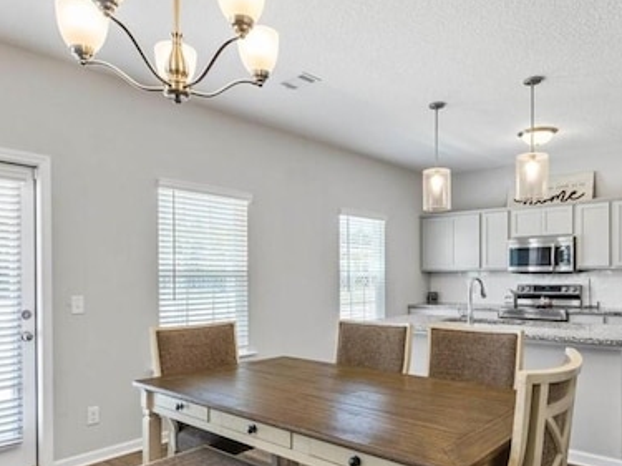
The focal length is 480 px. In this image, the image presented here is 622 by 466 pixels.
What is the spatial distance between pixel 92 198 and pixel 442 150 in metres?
3.71

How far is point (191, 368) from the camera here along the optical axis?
2.69m

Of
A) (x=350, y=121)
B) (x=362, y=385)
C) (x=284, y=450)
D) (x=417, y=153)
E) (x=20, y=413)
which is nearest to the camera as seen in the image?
(x=284, y=450)

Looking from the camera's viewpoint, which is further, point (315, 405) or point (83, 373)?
point (83, 373)

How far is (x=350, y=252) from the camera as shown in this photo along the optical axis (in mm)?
5532

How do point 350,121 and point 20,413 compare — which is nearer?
point 20,413

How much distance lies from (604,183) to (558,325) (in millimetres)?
2772

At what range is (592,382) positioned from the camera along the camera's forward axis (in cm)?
296

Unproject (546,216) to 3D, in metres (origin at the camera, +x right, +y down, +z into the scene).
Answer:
(2.84, -0.19, 5.54)

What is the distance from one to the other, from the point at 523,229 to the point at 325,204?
2509mm

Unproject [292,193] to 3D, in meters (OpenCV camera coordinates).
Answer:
(-0.16, -0.38, 4.88)

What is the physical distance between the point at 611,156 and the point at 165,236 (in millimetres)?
4954

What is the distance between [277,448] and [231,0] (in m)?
1.57

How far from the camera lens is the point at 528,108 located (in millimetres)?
4010

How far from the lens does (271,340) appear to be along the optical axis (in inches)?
180

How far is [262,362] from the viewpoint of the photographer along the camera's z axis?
2.85 metres

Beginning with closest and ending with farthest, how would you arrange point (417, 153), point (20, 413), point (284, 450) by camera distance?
1. point (284, 450)
2. point (20, 413)
3. point (417, 153)

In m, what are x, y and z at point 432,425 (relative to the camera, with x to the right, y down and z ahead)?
(0.43, 0.67, 1.59)

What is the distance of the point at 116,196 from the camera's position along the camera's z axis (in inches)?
143

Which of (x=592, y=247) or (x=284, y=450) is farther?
(x=592, y=247)

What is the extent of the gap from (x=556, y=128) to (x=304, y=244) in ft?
8.78

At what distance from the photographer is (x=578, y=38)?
2.83 m

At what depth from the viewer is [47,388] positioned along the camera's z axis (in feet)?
10.4
